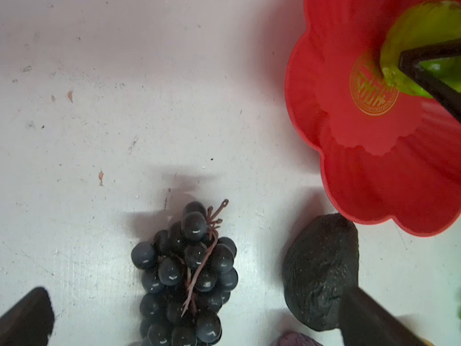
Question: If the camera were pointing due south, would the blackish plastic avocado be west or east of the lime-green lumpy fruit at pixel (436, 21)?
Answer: east

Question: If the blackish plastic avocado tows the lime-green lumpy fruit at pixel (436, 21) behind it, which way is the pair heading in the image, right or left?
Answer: left

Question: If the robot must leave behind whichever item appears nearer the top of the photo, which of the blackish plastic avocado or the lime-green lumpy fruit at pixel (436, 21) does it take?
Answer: the blackish plastic avocado

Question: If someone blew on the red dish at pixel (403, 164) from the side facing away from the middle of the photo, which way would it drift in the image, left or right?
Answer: left

